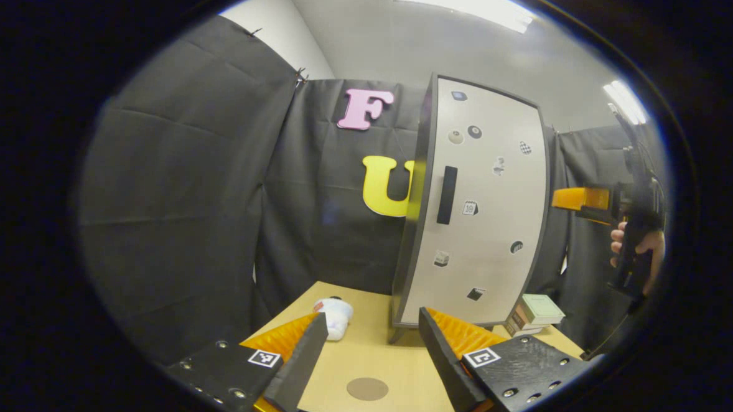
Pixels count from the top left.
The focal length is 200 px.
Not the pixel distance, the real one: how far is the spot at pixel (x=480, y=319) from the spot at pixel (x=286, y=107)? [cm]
about 143.6 cm
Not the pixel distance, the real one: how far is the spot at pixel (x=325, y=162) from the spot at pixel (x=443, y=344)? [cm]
about 100.6 cm
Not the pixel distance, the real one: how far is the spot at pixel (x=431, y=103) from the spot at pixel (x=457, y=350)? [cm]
about 56.5 cm
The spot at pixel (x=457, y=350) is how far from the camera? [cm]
about 7.3 cm
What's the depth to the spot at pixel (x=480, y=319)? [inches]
about 16.6 in
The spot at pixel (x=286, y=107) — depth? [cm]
about 97.9 cm
